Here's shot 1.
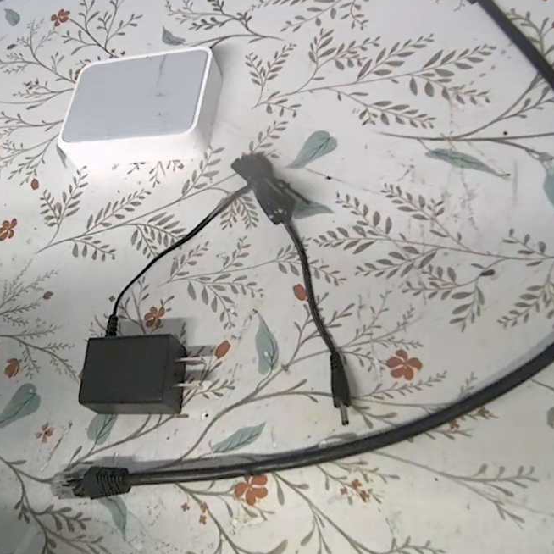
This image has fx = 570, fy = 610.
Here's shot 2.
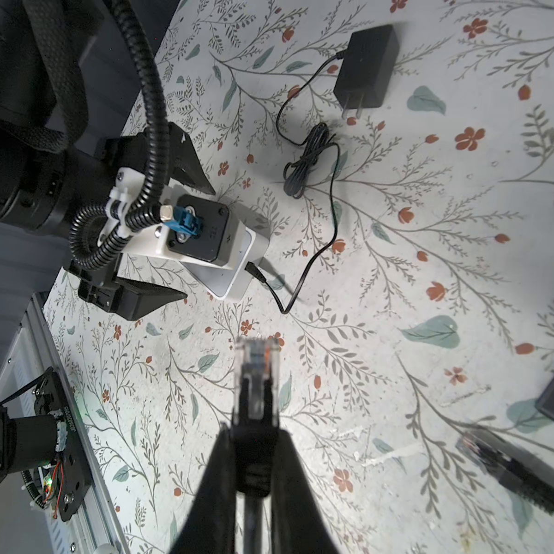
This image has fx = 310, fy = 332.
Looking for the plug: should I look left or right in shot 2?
Right
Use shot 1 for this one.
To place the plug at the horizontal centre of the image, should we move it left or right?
Right
